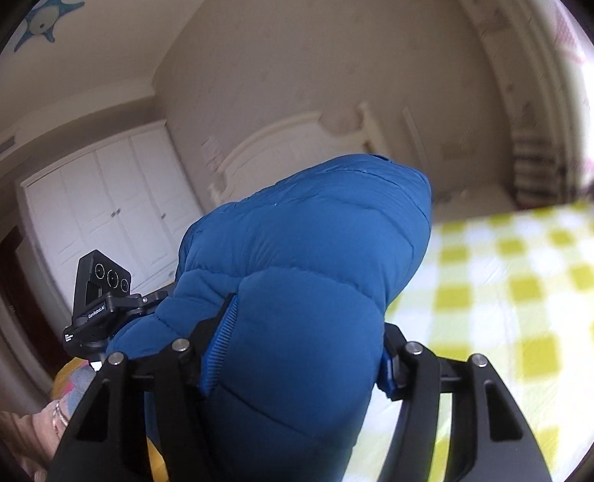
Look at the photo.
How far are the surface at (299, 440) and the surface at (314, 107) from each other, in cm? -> It comes to 132.3 centimeters.
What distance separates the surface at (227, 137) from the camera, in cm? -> The surface at (227, 137) sits about 158.9 centimeters away.
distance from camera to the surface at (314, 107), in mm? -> I'd say 1128 millimeters.
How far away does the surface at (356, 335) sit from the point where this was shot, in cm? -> The surface at (356, 335) sits about 9.3 centimeters away.
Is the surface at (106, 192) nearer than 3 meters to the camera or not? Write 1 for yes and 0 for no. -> 1
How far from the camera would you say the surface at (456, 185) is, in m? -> Approximately 0.923 meters.
